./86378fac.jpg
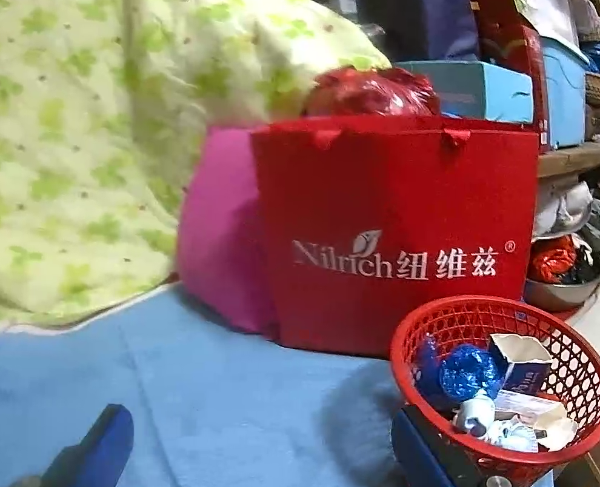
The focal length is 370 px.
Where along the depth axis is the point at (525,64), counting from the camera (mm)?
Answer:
649 mm.
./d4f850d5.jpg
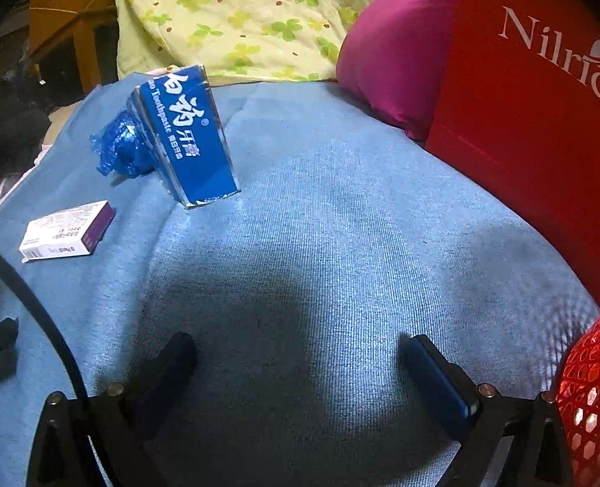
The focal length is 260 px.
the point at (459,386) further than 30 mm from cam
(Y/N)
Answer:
Y.
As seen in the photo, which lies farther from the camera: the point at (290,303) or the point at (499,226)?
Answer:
The point at (499,226).
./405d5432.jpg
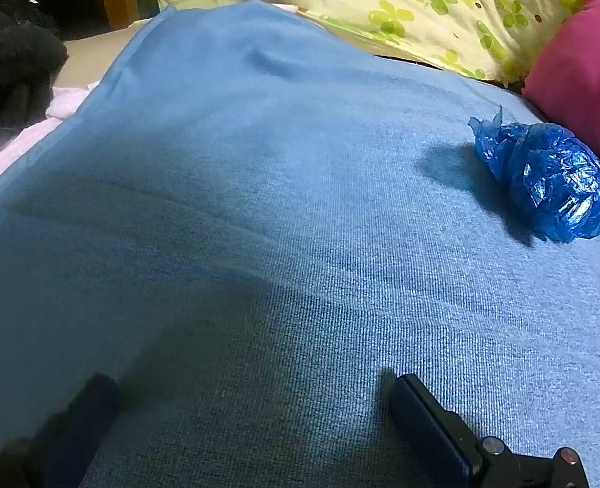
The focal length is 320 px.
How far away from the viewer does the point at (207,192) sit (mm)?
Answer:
175 mm.
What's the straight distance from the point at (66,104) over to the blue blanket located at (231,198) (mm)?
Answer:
382 mm.
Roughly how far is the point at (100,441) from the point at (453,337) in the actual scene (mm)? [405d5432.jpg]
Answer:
136 mm.
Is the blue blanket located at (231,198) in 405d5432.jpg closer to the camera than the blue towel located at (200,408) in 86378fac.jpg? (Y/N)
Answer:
Y.
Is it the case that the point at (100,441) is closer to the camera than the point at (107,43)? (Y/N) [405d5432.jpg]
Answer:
Y.
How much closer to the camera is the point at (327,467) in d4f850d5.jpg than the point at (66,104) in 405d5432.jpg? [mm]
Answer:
276 mm.
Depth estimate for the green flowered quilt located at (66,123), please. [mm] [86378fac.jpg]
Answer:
886 mm.
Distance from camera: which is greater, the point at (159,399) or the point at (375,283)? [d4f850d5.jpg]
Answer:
The point at (375,283).
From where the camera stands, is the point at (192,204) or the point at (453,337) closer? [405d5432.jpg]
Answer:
The point at (453,337).
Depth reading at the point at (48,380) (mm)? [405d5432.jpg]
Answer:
92 mm.
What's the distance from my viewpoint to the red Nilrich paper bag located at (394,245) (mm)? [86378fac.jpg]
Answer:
401 mm.
